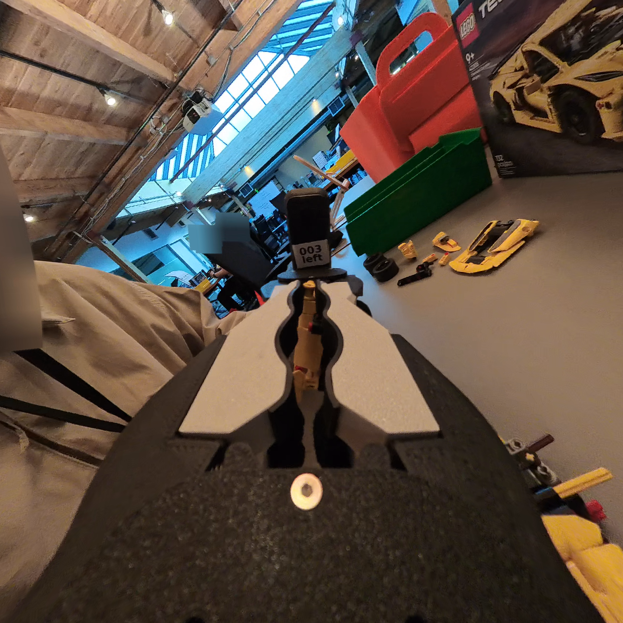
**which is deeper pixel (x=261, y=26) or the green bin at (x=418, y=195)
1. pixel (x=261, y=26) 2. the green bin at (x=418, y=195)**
1. pixel (x=261, y=26)

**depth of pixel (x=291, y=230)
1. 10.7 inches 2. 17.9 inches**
1. 10.7 inches

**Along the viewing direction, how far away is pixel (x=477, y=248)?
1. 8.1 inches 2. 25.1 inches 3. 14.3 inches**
3. 14.3 inches

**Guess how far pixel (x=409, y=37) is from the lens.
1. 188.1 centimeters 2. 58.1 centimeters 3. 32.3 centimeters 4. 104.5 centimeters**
2. 58.1 centimeters

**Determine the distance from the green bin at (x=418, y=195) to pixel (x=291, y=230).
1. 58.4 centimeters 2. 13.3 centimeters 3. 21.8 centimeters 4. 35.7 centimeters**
4. 35.7 centimeters

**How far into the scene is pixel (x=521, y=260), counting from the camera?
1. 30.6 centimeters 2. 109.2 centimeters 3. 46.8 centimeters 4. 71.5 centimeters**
1. 30.6 centimeters

